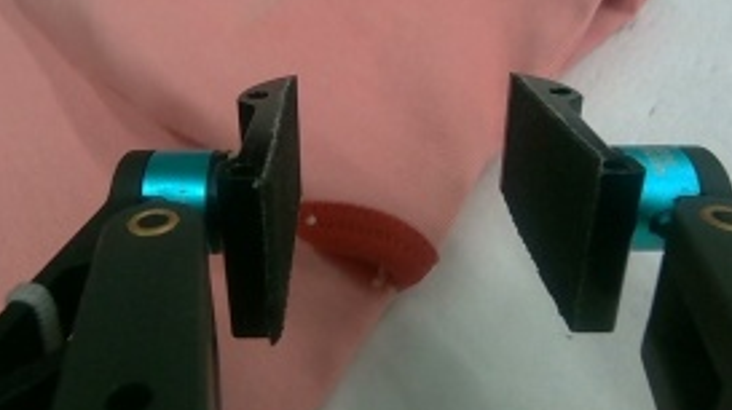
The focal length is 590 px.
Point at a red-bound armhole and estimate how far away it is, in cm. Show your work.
Pixel: (352, 231)
Edges: (356, 261), (379, 213)
Apparent span = sqrt((379 - 356)^2 + (261 - 213)^2) = 53 px
Real span ≈ 1.2 cm
Distance = focal length * real span / apparent span = 590 * 1.2 / 53 = 13.4 cm
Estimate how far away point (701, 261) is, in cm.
6.3
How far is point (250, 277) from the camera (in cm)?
7.8
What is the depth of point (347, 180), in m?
0.14
